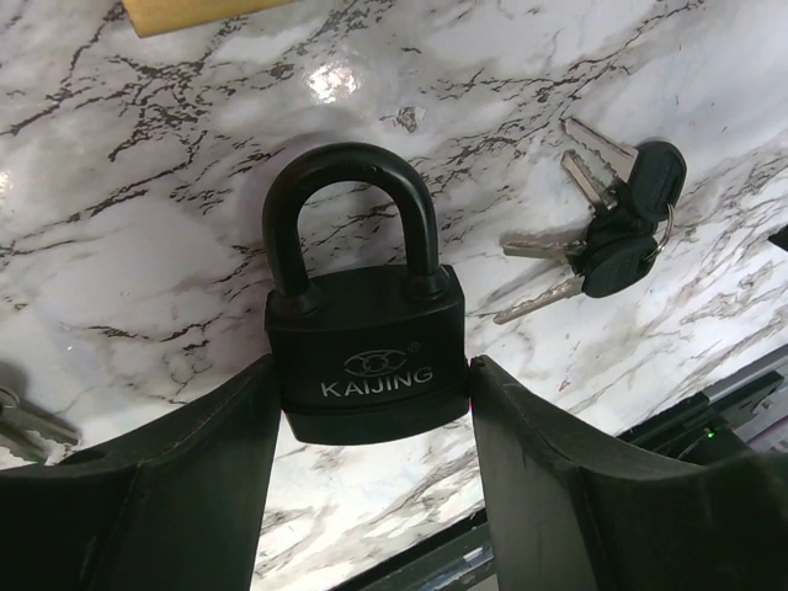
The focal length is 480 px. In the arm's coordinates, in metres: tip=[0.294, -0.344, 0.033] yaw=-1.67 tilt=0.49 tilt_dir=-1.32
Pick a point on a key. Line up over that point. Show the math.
Key: pixel (653, 169)
Where the gripper would land: (376, 362)
Offset right in the image ≈ 0.106 m
Offset up in the image ≈ 0.040 m
Image right, in the arm's axes = (cos(yaw), sin(yaw)) = (cos(-1.67), sin(-1.67)) = (-0.099, -0.995)
Image up, in the arm's axes = (-sin(yaw), cos(yaw)) = (0.995, -0.099)
Move = offset right × image right + offset up × image up = 0.106 × (-0.099, -0.995) + 0.040 × (0.995, -0.099) = (0.029, -0.109) m
New position = tip + move = (0.294, -0.344) + (0.029, -0.109) = (0.323, -0.453) m
Length of the move = √(0.029² + (-0.109)²) = 0.113 m
Already lined up (within 0.02 m)? 0.113 ≥ 0.02, so no
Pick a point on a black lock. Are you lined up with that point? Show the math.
Black lock: pixel (367, 341)
Where the gripper would land: (376, 362)
Offset right in the image ≈ -0.006 m
Offset up in the image ≈ 0.022 m
Image right, in the arm's axes = (cos(yaw), sin(yaw)) = (cos(-1.67), sin(-1.67)) = (-0.099, -0.995)
Image up, in the arm's axes = (-sin(yaw), cos(yaw)) = (0.995, -0.099)
Move = offset right × image right + offset up × image up = -0.006 × (-0.099, -0.995) + 0.022 × (0.995, -0.099) = (0.022, 0.004) m
New position = tip + move = (0.294, -0.344) + (0.022, 0.004) = (0.316, -0.340) m
Length of the move = √(0.022² + 0.004²) = 0.022 m
Lined up (within 0.02 m)? 0.022 ≥ 0.02, so no
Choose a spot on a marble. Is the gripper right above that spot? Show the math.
Marble: pixel (143, 147)
Where the gripper would land: (376, 362)
Offset right in the image ≈ -0.042 m
Offset up in the image ≈ 0.072 m
Image right, in the arm's axes = (cos(yaw), sin(yaw)) = (cos(-1.67), sin(-1.67)) = (-0.099, -0.995)
Image up, in the arm's axes = (-sin(yaw), cos(yaw)) = (0.995, -0.099)
Move = offset right × image right + offset up × image up = -0.042 × (-0.099, -0.995) + 0.072 × (0.995, -0.099) = (0.076, 0.035) m
New position = tip + move = (0.294, -0.344) + (0.076, 0.035) = (0.370, -0.309) m
Length of the move = √(0.076² + 0.035²) = 0.084 m
Lined up (within 0.02 m)? 0.084 ≥ 0.02, so no
